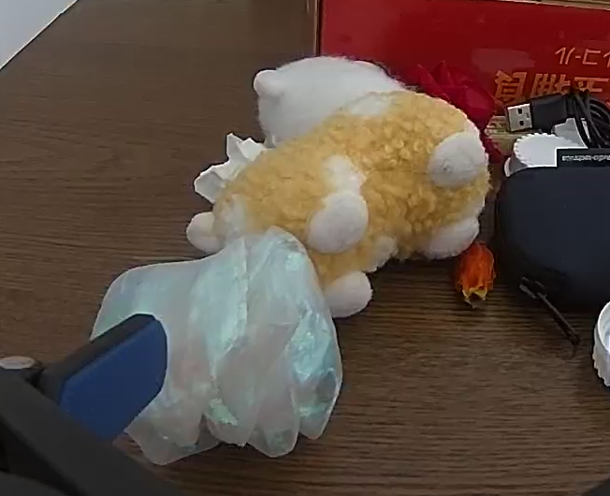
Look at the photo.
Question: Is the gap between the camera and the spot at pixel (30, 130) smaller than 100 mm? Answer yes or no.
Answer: no

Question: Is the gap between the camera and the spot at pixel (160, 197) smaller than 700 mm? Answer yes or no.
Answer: yes

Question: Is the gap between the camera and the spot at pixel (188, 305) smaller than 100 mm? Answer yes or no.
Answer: no

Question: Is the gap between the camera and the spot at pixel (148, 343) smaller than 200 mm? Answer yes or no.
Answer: yes

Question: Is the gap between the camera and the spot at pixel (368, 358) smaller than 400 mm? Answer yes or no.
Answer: yes

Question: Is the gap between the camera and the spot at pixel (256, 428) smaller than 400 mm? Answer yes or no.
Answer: yes

